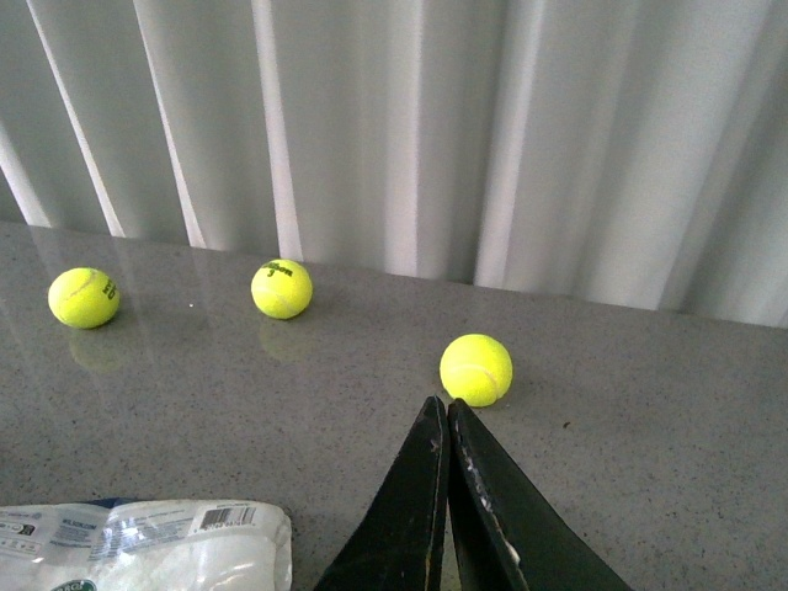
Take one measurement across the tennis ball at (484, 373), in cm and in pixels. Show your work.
Real size: about 6.6 cm
Opposite edges: (444, 353), (509, 385)
Size in pixels = sqrt((509 - 444)^2 + (385 - 353)^2) = 72 px
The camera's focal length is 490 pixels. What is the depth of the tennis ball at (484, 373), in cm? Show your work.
Distance from the camera = focal length * real size / size in pixels = 490 * 6.6 / 72 = 44.9 cm
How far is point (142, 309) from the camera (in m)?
0.59
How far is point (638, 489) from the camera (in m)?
0.40
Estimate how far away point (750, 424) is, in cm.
46.3
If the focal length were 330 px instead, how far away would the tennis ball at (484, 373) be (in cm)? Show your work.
Distance from the camera = focal length * real size / size in pixels = 330 * 6.6 / 72 = 30.2 cm
